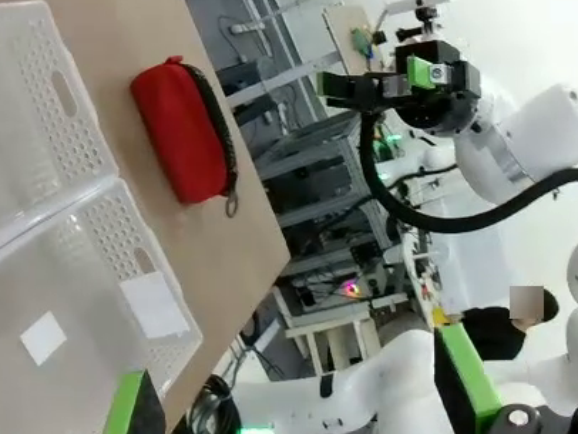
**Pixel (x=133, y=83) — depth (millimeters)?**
~706 millimeters

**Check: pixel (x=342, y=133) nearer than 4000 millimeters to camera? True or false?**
true

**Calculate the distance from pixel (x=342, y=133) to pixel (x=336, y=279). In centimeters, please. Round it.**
~85 centimeters

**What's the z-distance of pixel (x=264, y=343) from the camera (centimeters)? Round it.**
~265 centimeters

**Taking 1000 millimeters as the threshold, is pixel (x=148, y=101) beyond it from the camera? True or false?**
false

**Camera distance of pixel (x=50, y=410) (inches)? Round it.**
~17 inches

